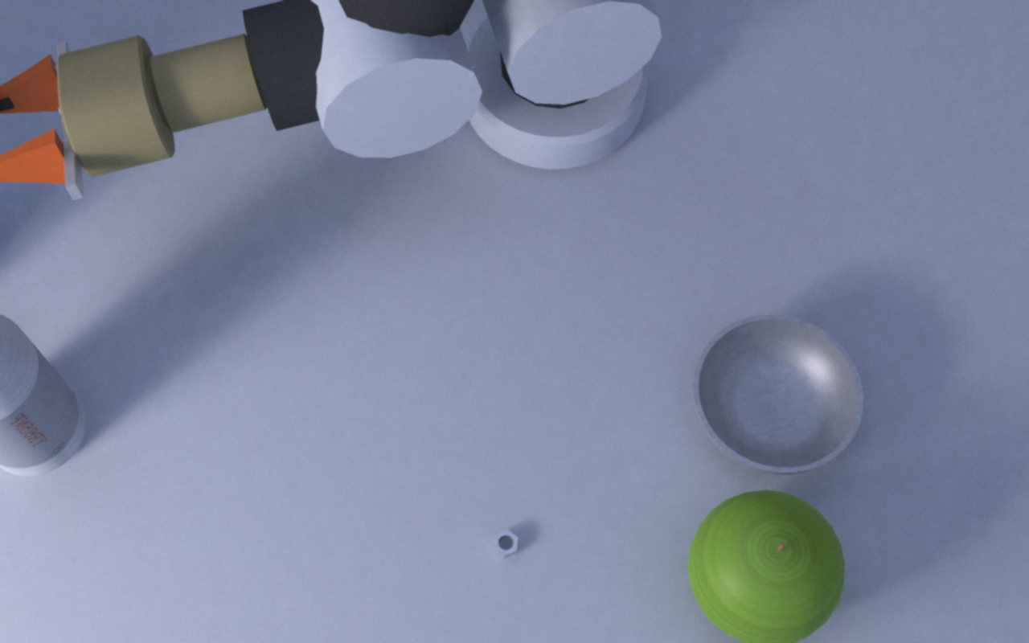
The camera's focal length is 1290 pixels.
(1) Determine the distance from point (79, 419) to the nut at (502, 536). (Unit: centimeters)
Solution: approximately 25.0 cm
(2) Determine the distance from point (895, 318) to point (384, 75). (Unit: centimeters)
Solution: approximately 34.0 cm
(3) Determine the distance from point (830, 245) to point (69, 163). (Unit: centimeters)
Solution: approximately 44.9 cm
